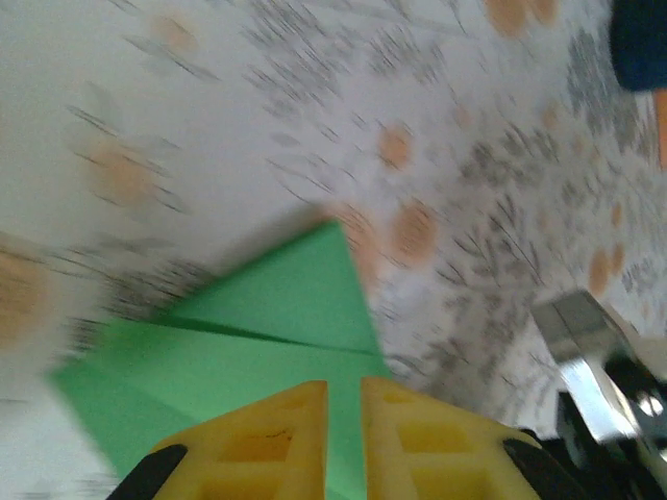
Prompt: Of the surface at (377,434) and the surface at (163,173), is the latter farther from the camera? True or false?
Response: True.

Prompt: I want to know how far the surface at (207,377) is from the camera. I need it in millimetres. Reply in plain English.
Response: About 123 mm.

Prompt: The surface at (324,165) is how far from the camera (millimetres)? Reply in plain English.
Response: Its depth is about 146 mm.

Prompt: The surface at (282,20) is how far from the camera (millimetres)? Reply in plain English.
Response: It's 132 mm away.

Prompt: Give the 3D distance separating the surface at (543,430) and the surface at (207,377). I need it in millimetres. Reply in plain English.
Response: ~252 mm

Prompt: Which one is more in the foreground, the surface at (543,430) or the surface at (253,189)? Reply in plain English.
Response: Pretty sure it's the surface at (253,189).

